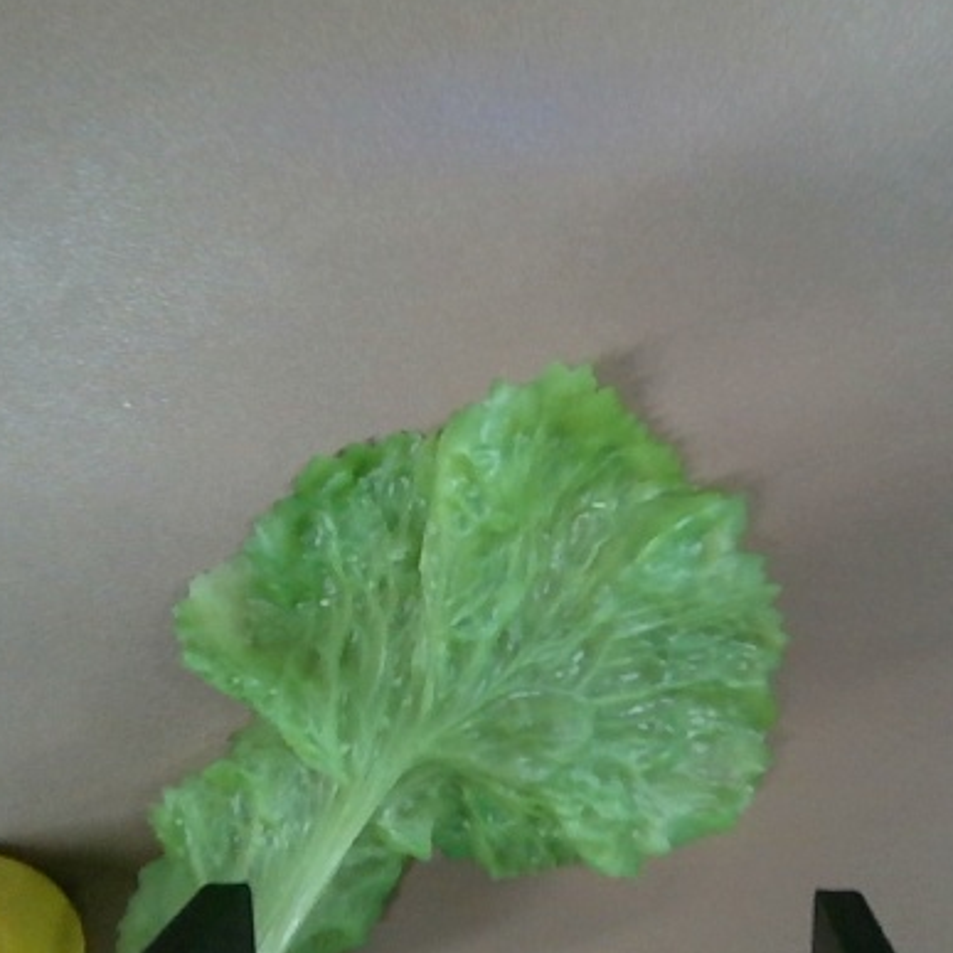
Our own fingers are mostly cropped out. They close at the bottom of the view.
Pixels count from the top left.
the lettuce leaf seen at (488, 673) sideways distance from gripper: Left by 1.2cm
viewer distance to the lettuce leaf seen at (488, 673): 19.0cm
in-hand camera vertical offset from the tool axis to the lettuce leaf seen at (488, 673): Up by 3.5cm
